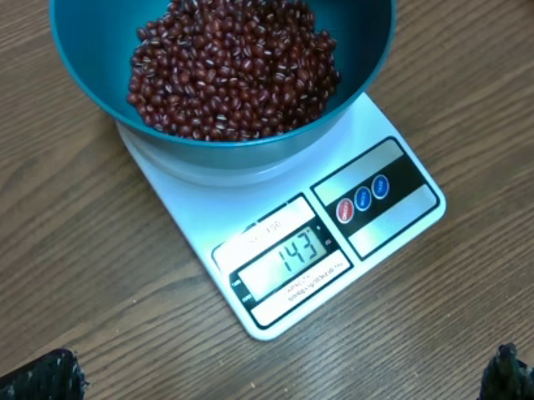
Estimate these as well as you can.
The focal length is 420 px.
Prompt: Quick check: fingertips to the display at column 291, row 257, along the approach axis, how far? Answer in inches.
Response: 5.9 in in the pointing direction.

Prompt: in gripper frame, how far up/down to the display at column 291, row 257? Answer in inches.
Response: Move the gripper 2.2 in down.

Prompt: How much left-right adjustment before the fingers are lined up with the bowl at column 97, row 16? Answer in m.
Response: 0.103 m left, roughly.

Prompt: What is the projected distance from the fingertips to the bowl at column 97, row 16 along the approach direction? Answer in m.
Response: Estimated 0.182 m.

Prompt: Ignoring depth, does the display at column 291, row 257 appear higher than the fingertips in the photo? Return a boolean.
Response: True.

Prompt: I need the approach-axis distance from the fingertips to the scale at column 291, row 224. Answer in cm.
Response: Around 16.1 cm forward.

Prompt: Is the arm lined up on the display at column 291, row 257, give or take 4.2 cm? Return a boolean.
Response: false

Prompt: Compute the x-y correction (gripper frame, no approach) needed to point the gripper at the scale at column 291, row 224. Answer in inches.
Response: Move the gripper 0.1 in right and 1.6 in down.

